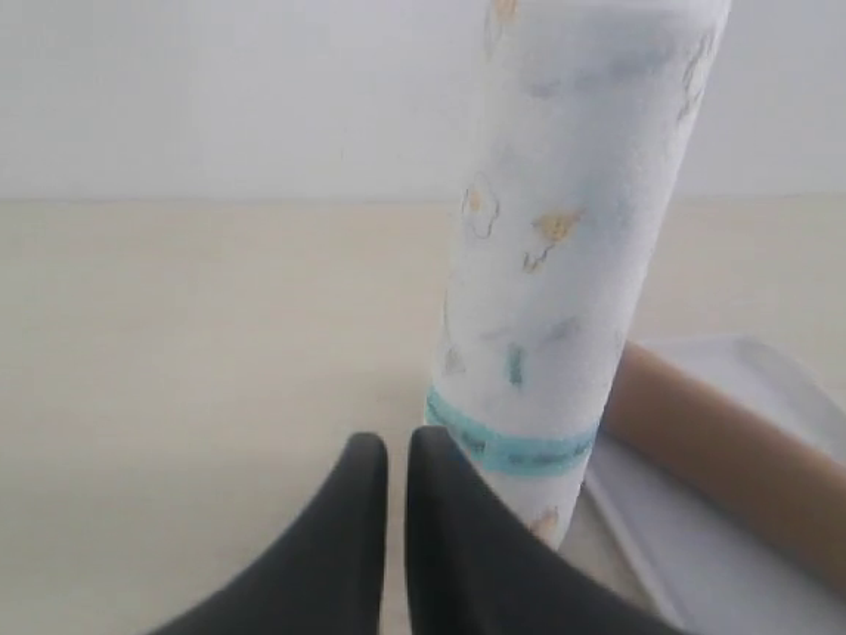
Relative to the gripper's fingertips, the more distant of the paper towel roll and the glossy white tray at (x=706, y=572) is the glossy white tray.
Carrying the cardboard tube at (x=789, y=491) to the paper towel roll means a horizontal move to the left in the frame.
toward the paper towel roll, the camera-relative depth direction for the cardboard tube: closer
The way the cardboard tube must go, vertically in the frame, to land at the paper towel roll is up.
